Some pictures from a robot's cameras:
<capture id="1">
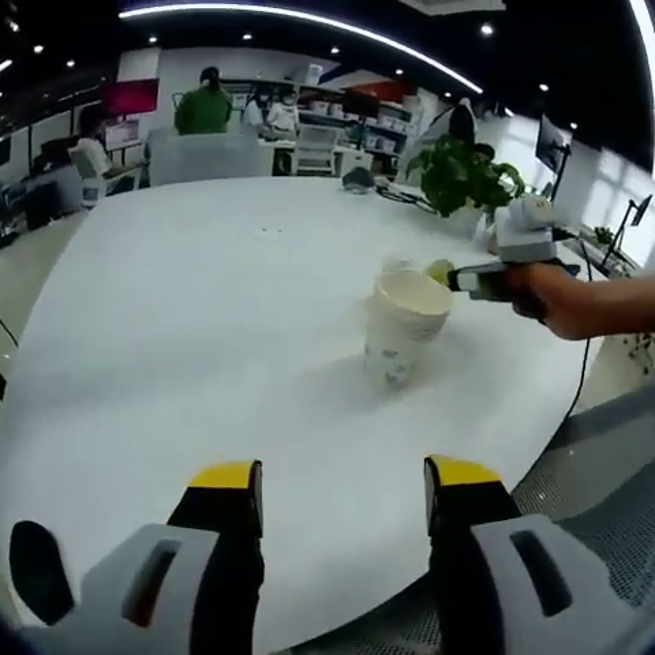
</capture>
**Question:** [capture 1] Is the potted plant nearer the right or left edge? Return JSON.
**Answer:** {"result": "right"}

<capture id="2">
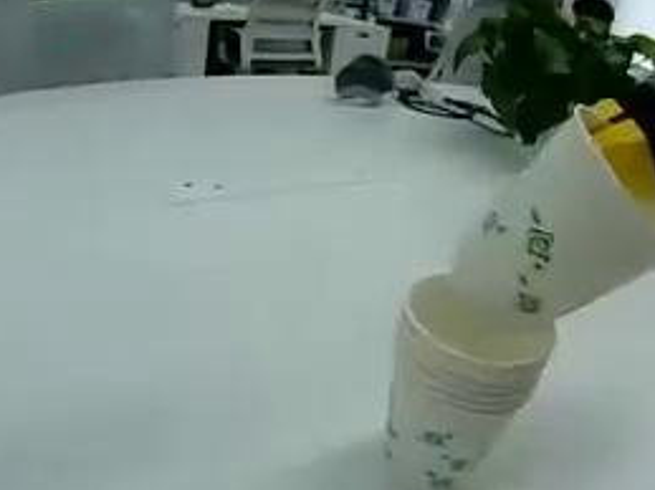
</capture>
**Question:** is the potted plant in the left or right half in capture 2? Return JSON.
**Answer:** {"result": "right"}

